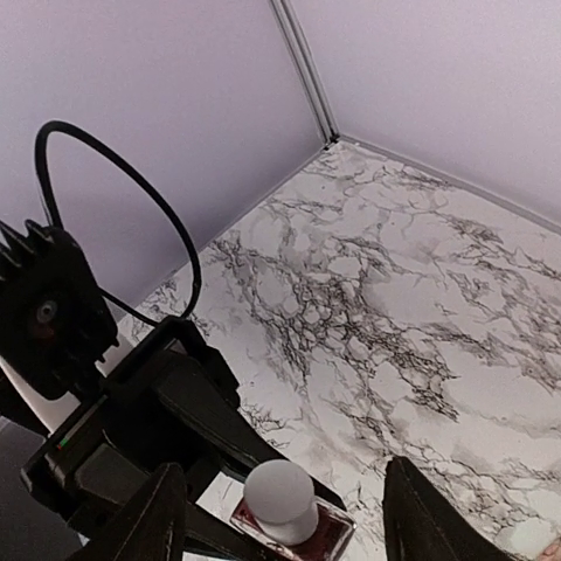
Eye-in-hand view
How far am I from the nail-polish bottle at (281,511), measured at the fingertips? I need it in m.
0.015 m
